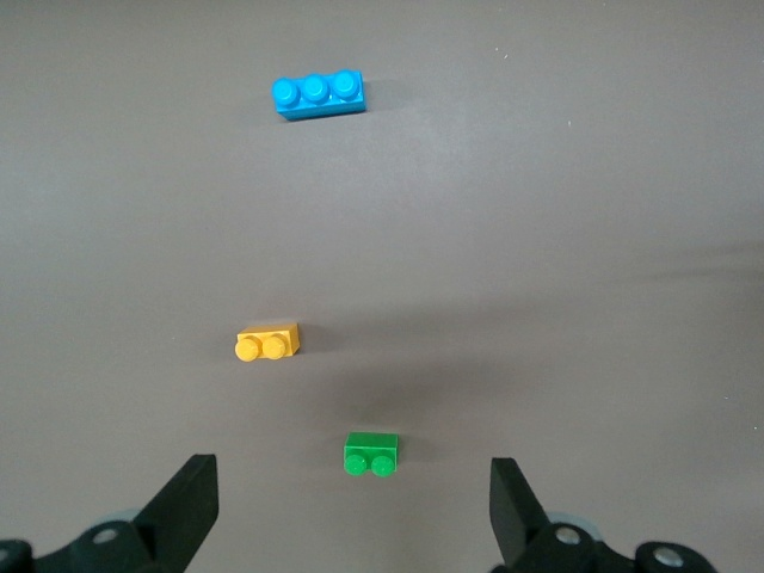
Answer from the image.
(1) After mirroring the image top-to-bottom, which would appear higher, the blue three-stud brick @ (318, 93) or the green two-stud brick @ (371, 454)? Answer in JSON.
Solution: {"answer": "the green two-stud brick"}
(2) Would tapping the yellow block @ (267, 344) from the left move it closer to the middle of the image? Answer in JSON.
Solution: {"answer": "yes"}
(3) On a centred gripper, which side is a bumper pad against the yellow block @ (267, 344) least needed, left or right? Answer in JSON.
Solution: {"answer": "right"}
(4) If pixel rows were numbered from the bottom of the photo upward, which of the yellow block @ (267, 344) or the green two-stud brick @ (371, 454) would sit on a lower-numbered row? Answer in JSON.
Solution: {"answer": "the green two-stud brick"}
